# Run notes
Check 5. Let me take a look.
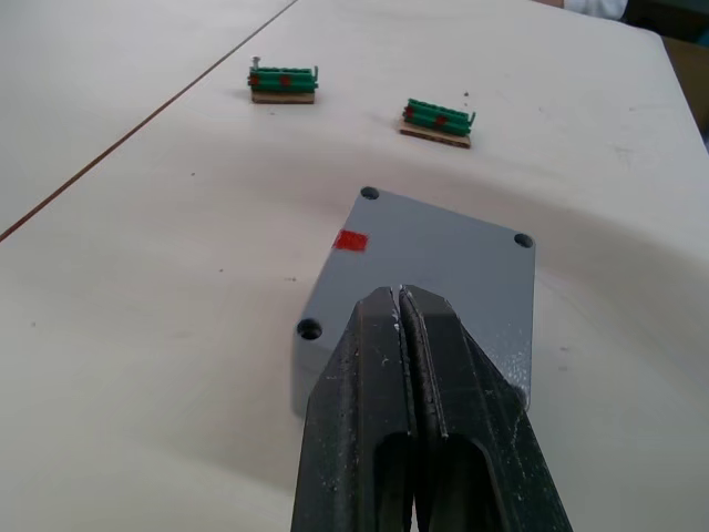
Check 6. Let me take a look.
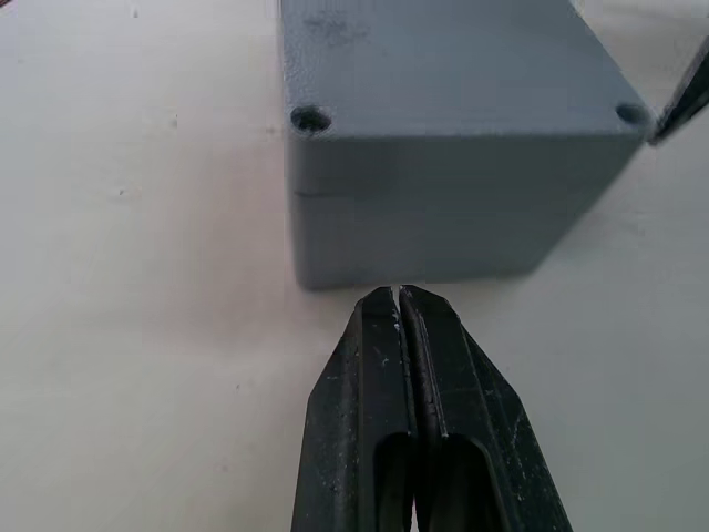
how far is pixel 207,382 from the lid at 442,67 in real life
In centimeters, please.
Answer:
My estimate is 8.9 cm.
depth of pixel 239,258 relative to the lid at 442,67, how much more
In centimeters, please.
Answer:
3.3 cm farther.
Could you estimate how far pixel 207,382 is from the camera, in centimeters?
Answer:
10.5 cm from the camera.
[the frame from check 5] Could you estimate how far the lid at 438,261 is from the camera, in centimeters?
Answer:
Approximately 15.3 cm.
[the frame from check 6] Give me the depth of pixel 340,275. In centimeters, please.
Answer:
Maybe 11.7 cm.
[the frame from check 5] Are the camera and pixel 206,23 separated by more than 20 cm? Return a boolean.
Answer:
True
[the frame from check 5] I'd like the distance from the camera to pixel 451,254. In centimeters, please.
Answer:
15.6 cm from the camera.
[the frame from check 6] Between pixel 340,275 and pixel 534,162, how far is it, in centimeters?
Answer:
The distance is about 5.4 cm.
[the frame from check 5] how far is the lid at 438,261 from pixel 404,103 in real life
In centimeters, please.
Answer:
It's about 21.3 cm.
